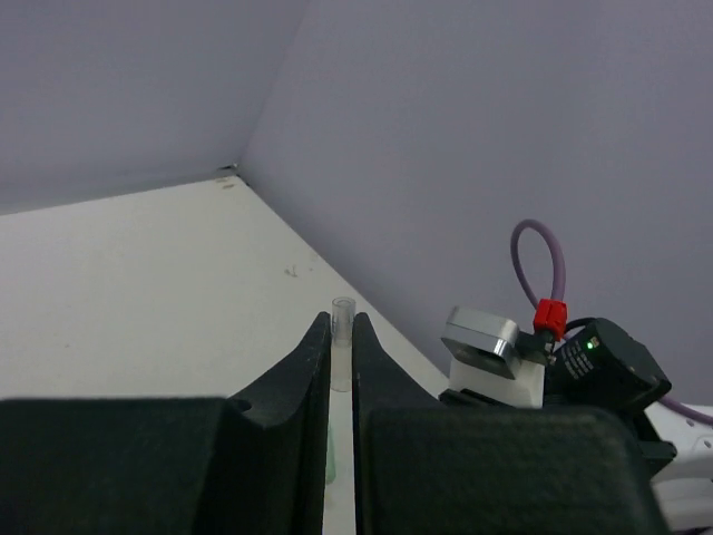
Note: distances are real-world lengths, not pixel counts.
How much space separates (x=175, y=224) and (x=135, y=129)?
0.157 m

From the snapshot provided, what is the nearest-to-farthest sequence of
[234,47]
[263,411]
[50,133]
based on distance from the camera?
1. [263,411]
2. [50,133]
3. [234,47]

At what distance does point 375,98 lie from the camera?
30.06 inches

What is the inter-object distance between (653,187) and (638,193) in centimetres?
1.8

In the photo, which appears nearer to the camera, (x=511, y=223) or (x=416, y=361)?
(x=511, y=223)

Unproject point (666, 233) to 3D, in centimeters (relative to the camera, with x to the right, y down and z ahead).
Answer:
(43.0, -5.3, 60.9)

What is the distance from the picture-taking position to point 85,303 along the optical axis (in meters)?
0.531

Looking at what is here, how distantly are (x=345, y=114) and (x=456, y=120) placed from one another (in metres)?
0.210

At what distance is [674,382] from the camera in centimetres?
66.1

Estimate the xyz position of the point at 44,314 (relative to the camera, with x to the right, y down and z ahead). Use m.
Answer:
(-0.368, 0.051, 0.495)

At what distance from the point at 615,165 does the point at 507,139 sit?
158 mm

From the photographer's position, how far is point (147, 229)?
2.196 feet

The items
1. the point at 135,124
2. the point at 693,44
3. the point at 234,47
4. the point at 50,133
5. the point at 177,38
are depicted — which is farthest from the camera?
the point at 234,47

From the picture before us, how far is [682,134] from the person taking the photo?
1.852 ft

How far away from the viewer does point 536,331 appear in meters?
0.249

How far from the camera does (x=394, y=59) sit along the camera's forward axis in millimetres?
728

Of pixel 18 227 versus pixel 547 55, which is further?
pixel 547 55

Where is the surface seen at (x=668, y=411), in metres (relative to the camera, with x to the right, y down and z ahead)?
(0.264, 0.122, 0.371)

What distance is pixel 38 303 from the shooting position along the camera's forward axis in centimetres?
50.1

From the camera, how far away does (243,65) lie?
2.466 feet

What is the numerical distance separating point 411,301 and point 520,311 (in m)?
0.203

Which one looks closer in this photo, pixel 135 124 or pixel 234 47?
pixel 135 124

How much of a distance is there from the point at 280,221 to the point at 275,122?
20.3 centimetres
